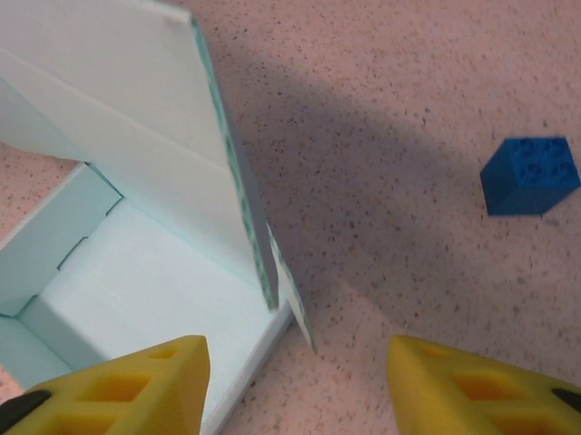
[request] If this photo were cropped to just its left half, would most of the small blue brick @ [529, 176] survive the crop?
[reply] no
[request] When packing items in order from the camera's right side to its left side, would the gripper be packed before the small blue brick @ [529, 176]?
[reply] no
